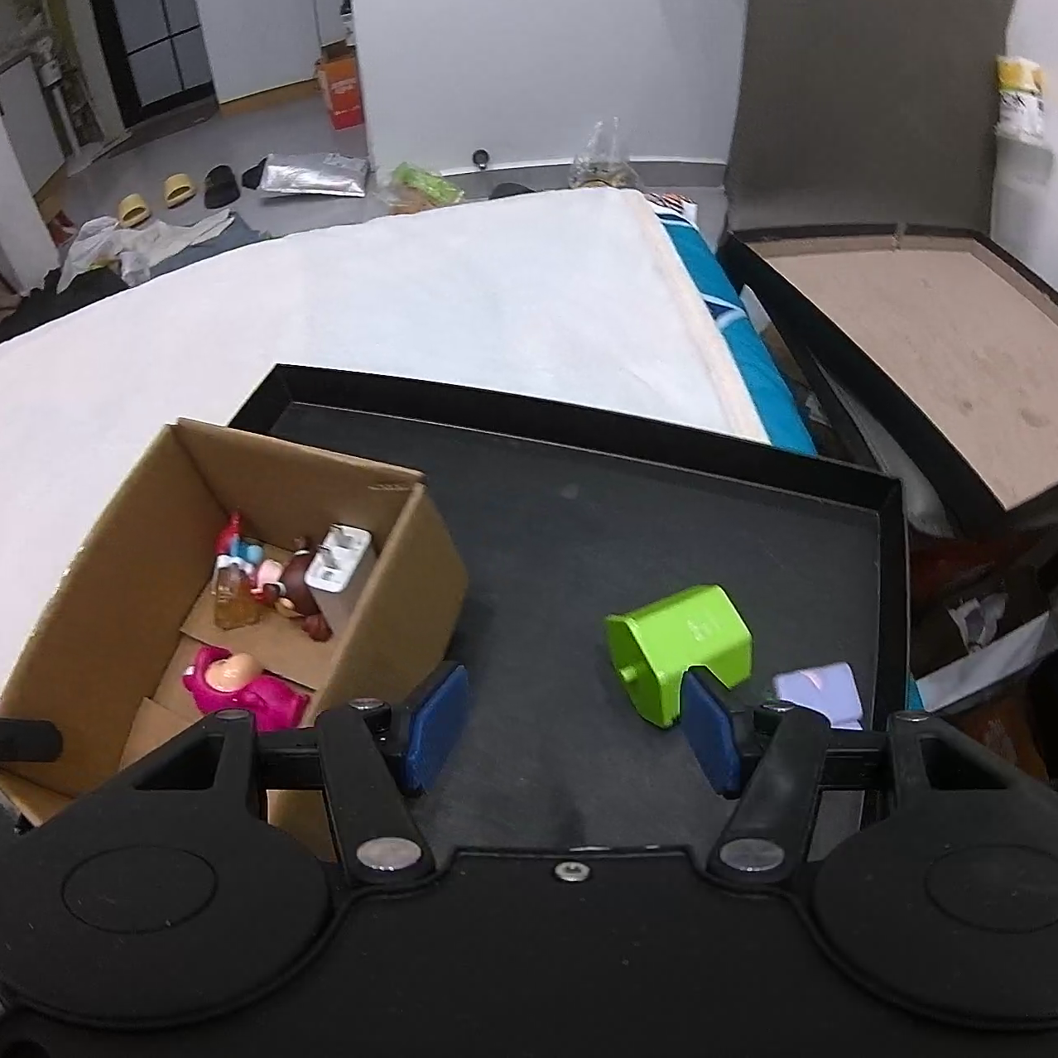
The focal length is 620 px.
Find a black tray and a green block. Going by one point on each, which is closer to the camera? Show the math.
Black tray: pixel (575, 514), depth ~ 34.9 cm
Green block: pixel (694, 626), depth ~ 26.2 cm
Compare the depths: 26.2 < 34.9
Closer: green block
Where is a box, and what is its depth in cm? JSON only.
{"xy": [336, 69], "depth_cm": 150.7}
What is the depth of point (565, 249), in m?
0.49
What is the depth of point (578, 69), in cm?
114.8
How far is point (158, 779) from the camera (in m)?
0.07
